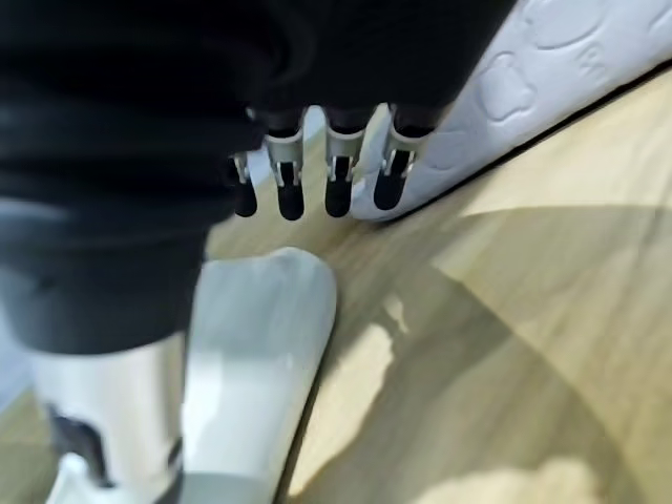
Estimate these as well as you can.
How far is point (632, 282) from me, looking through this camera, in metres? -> approximately 0.082 metres
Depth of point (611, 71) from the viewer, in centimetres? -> approximately 14.3 centimetres
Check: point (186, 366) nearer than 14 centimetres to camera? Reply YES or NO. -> YES
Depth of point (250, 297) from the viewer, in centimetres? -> approximately 16.7 centimetres
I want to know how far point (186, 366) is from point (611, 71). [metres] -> approximately 0.203 metres
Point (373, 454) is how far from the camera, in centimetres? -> approximately 9.5 centimetres
